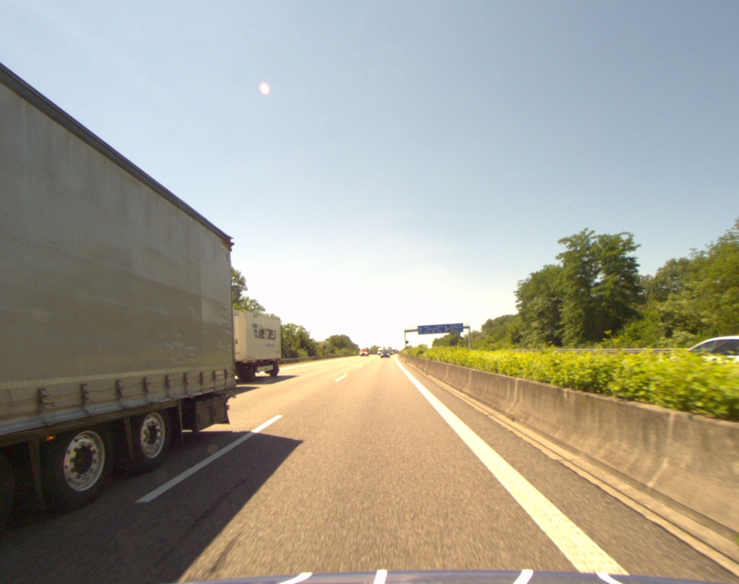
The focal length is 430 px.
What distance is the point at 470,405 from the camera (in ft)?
39.3

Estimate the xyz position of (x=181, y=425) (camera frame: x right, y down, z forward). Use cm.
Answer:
(-284, 203, 634)

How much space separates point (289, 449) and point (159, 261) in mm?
3570

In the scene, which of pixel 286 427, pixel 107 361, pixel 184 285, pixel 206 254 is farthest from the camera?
pixel 286 427

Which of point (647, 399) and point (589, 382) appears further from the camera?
point (589, 382)

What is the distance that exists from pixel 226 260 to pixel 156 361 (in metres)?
3.23

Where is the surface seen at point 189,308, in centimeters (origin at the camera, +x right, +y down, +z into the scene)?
(-282, 30, 686)

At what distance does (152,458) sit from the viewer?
5.44 m

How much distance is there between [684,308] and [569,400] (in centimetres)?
4123

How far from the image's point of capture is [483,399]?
11351mm

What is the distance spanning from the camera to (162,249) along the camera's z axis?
20.4 ft

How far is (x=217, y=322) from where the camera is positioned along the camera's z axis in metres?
7.98

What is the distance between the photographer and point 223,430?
915 centimetres

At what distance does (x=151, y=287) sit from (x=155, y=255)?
49 cm

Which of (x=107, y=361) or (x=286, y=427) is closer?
(x=107, y=361)

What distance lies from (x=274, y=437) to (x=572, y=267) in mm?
53634

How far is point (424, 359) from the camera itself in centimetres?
3161

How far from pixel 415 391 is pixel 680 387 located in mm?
12123

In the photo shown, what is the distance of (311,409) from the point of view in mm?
11910

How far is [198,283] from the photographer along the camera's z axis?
7.30 metres

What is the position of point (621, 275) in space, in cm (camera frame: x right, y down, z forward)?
(3102, -181, 5287)

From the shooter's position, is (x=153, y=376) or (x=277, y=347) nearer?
(x=153, y=376)

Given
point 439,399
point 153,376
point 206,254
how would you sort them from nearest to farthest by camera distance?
point 153,376 < point 206,254 < point 439,399
